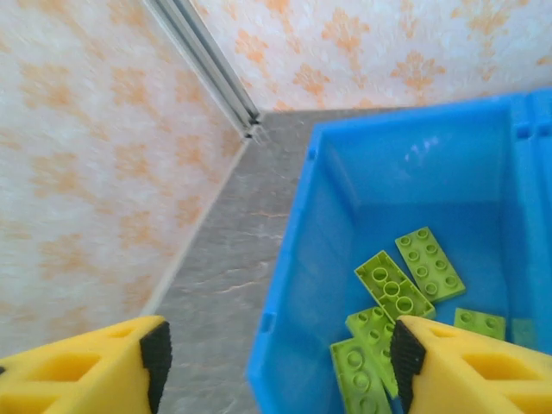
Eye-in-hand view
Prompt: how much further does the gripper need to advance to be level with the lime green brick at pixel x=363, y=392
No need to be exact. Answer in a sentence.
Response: For the fingertips to be even with the lime green brick at pixel x=363, y=392, the arm must advance 0.09 m.

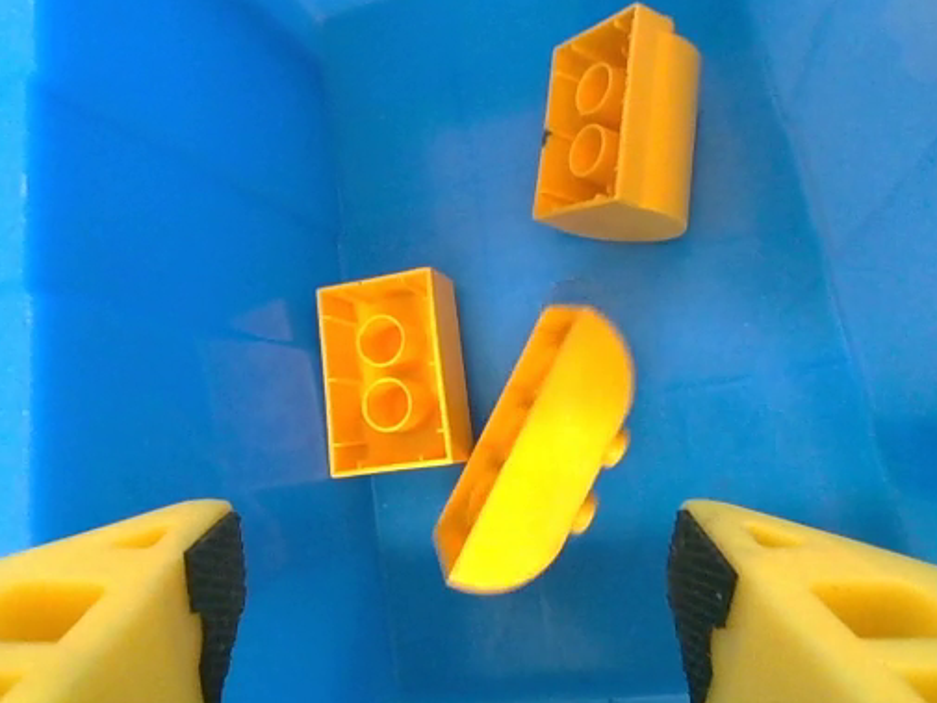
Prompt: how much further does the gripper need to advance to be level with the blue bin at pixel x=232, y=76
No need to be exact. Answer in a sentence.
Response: For the fingertips to be even with the blue bin at pixel x=232, y=76, the arm must advance 0.11 m.

